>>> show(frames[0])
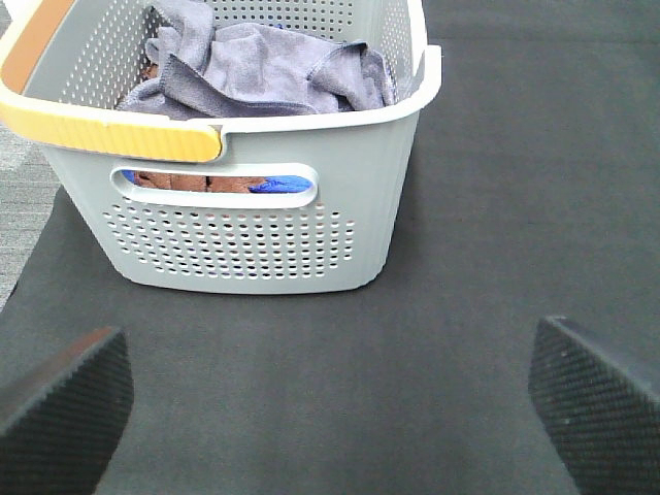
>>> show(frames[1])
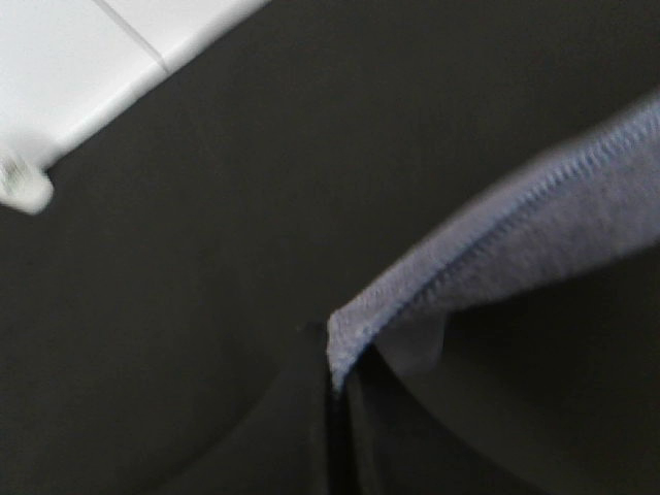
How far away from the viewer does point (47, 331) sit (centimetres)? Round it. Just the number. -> 46
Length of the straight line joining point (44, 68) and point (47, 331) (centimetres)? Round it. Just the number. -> 40
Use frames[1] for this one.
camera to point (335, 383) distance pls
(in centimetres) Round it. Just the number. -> 10
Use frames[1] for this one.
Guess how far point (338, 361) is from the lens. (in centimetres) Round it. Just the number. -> 10
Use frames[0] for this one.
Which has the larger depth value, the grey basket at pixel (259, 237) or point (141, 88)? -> point (141, 88)
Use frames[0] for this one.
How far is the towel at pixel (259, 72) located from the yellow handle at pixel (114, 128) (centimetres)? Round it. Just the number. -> 25
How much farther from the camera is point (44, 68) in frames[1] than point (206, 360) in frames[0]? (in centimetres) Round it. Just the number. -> 30
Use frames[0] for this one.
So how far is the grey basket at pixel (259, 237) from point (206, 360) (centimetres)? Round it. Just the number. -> 11
